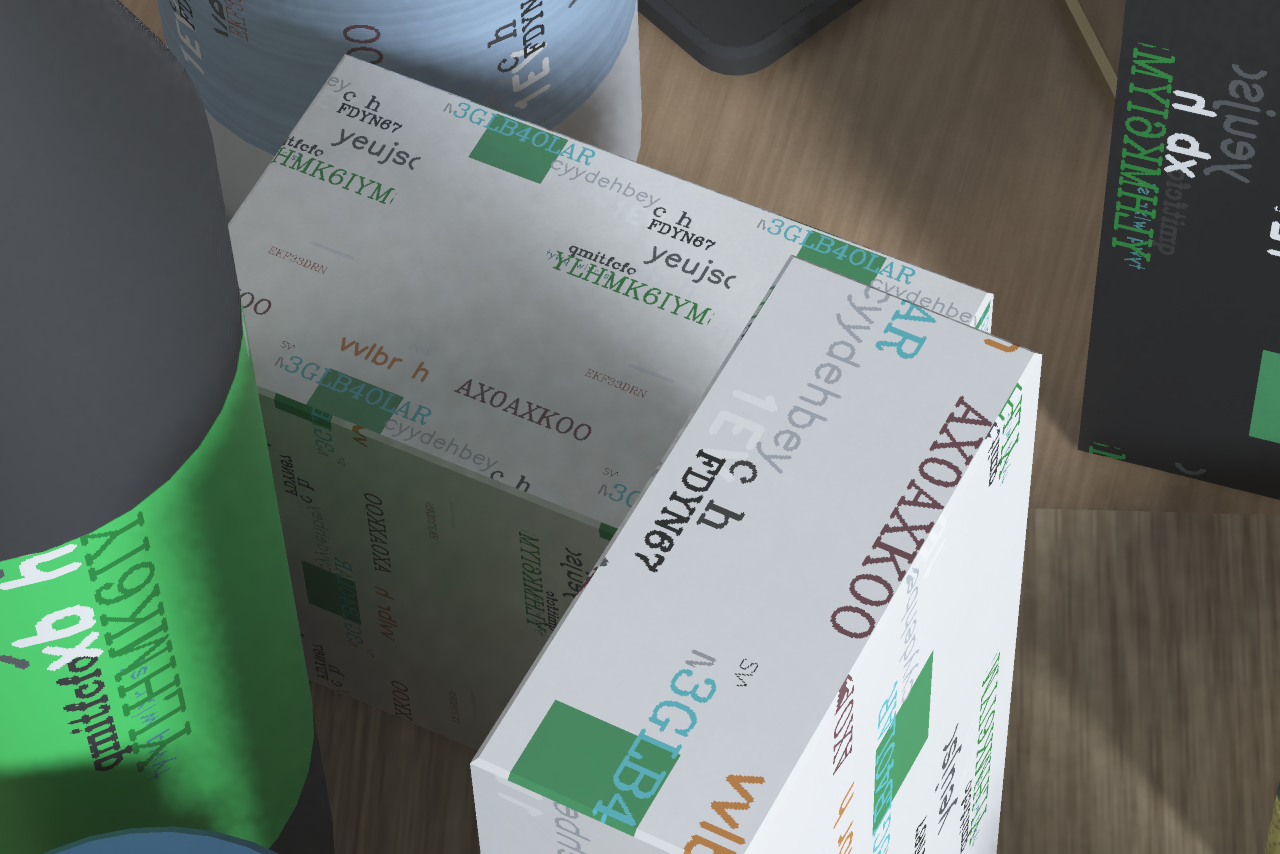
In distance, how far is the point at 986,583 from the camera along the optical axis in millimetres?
560

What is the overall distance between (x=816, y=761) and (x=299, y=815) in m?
0.178

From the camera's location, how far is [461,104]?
683 mm

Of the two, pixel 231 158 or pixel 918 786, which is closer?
pixel 918 786

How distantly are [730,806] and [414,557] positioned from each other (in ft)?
0.590

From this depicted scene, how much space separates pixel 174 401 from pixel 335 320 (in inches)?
4.08

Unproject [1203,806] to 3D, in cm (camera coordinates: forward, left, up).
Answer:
(70.4, -9.6, -6.5)

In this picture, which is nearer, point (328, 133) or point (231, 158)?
point (328, 133)

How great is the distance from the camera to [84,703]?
1.944 feet

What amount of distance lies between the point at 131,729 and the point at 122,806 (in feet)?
0.065

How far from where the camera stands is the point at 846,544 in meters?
0.519

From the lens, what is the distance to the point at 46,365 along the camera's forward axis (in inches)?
20.90

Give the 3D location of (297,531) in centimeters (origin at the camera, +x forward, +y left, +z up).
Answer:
(68.1, 5.7, -1.7)

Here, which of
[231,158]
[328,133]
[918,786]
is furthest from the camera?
[231,158]

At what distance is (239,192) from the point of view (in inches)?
29.90

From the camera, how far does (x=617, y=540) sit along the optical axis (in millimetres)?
521

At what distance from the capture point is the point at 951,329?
538 mm

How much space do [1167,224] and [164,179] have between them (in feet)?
0.692

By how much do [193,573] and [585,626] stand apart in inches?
3.65

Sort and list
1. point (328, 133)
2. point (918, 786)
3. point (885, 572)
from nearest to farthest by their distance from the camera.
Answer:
point (885, 572) < point (918, 786) < point (328, 133)

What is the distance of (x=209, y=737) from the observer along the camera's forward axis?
2.032 feet

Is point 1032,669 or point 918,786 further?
point 1032,669

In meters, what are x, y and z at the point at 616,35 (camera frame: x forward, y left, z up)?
(0.746, 0.004, 0.071)
